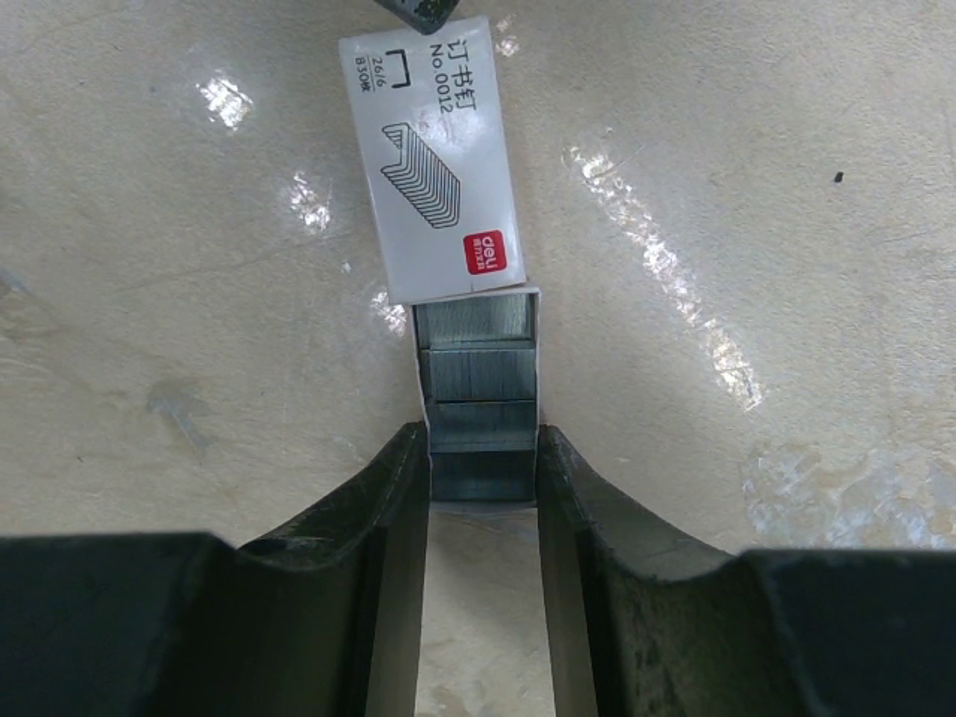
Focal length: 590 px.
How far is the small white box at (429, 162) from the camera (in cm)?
12.2
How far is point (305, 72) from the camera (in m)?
0.131
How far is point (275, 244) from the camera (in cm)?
14.2
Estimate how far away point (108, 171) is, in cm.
13.8
